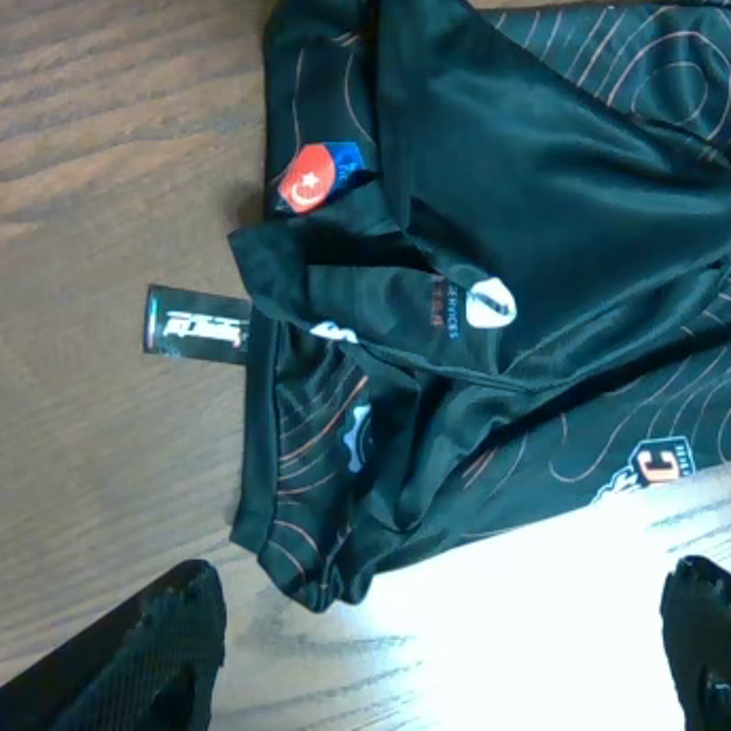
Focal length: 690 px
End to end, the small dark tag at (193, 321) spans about 4.4 cm.
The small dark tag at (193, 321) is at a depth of 31.0 cm.
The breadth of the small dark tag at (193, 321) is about 2.9 cm.
